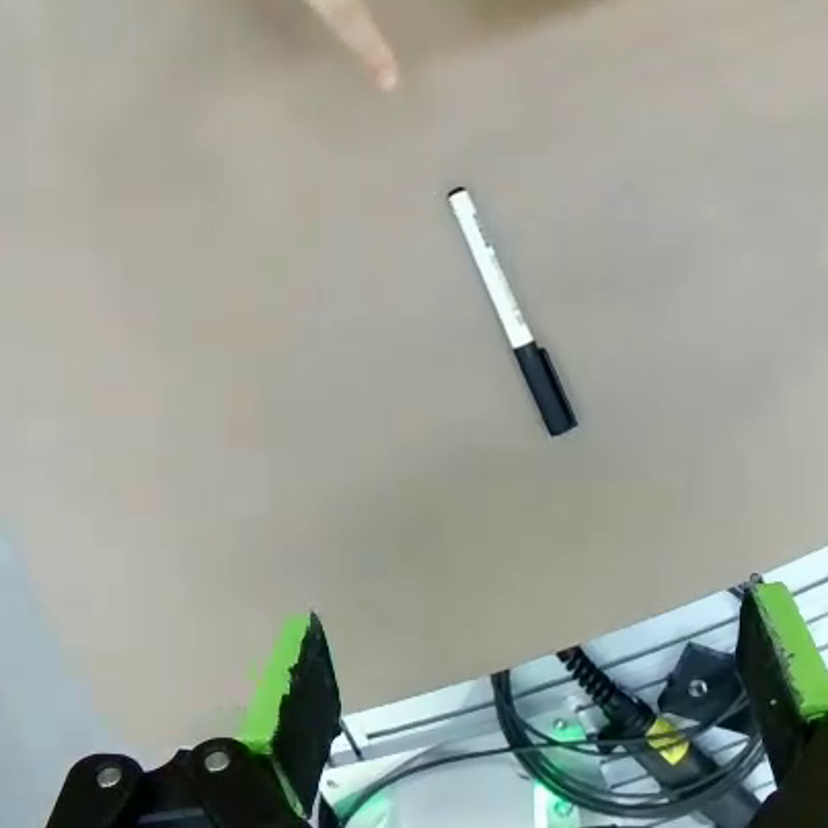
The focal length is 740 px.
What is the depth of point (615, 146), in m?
0.368
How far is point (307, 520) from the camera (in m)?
0.411
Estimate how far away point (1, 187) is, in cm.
40.2
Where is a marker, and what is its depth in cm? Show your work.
Position in the image: (535, 362)
Endpoints: (459, 189), (564, 430)
Size in the image = sqrt((564 - 459)^2 + (430 - 189)^2) = 263 px
Real size: about 13.6 cm
Distance from the camera = focal length * real size / size in the image = 740 * 13.6 / 263 = 38.3 cm
